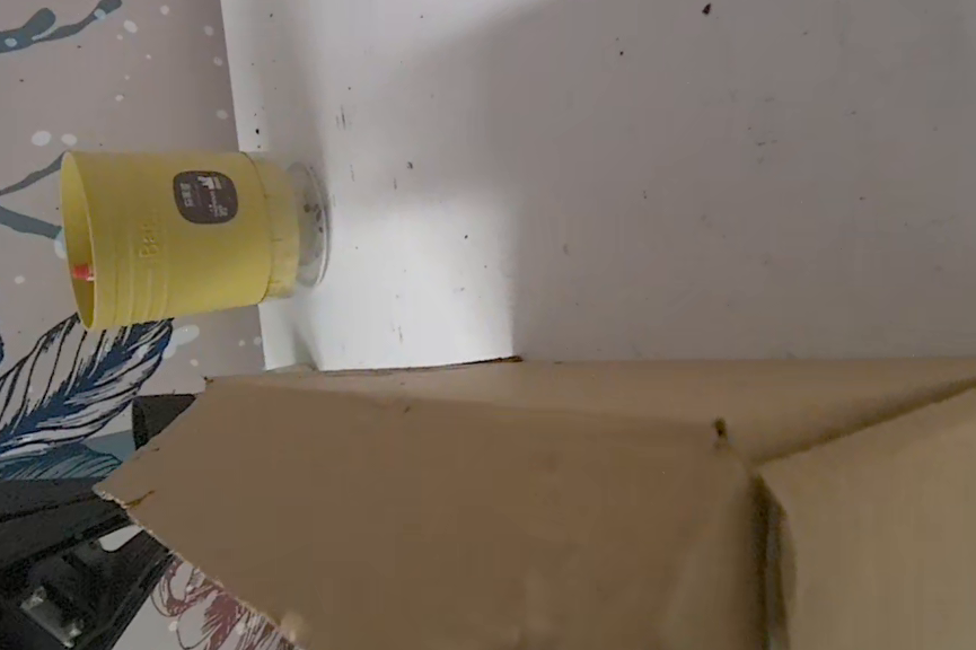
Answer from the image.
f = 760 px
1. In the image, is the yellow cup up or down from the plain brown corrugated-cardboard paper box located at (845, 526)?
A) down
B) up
B
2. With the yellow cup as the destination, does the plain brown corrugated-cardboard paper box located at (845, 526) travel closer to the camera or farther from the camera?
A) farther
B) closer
A
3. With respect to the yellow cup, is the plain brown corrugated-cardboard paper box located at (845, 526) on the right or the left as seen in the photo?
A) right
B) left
A
